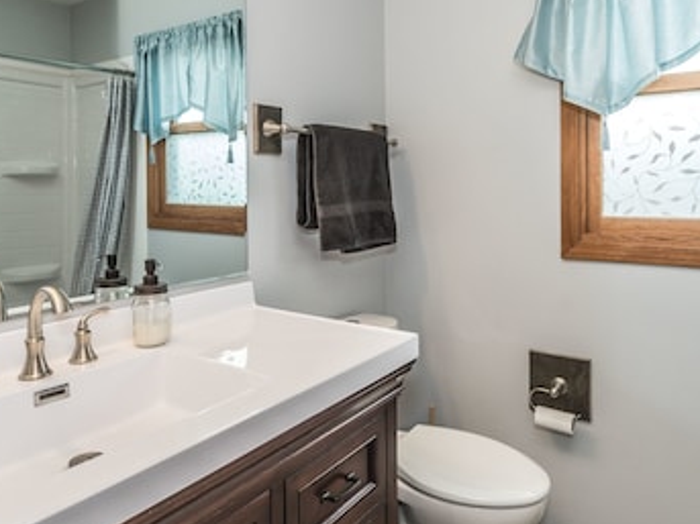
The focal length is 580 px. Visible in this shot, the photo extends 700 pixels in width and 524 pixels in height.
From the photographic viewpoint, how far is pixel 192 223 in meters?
1.53

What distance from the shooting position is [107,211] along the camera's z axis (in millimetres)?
1332

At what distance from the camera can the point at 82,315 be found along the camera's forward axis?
4.02ft

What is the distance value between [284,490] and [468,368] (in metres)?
1.25

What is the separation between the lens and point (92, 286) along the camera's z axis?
51.6 inches

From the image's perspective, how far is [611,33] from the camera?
5.44ft

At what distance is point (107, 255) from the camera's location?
1.33 m

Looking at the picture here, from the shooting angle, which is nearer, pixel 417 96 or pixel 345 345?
pixel 345 345

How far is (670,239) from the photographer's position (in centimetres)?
168

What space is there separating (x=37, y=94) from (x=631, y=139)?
61.9 inches

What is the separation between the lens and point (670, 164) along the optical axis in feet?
5.49

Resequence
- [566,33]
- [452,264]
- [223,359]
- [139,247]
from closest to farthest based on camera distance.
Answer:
[223,359], [139,247], [566,33], [452,264]

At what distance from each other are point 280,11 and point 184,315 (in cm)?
93

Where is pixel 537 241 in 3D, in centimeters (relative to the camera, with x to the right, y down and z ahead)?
(61, -7, 189)

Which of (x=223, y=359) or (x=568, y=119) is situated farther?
(x=568, y=119)

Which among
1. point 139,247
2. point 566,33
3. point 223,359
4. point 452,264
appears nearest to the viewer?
point 223,359

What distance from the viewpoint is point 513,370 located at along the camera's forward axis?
1.98 metres

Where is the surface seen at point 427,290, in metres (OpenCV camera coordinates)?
(0.29, 0.10, 2.15)

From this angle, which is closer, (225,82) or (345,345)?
(345,345)

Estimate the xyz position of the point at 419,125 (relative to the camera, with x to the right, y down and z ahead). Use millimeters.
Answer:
(253, -497, 2104)

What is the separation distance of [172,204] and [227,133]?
254 millimetres

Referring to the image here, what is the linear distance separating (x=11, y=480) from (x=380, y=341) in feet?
2.26

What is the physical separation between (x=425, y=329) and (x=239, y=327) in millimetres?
928
